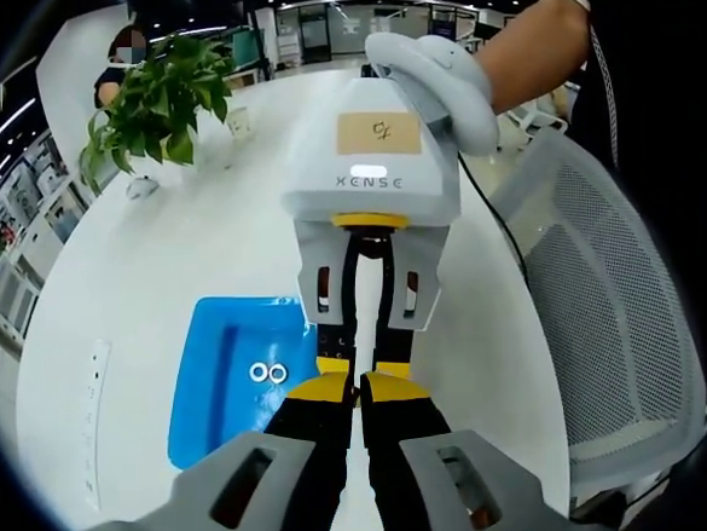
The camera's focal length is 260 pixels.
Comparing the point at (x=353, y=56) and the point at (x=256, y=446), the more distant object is the point at (x=353, y=56).
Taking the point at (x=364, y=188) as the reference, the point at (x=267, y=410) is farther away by 5 inches.
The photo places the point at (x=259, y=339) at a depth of 10 inches.
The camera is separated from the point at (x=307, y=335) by 9 inches.
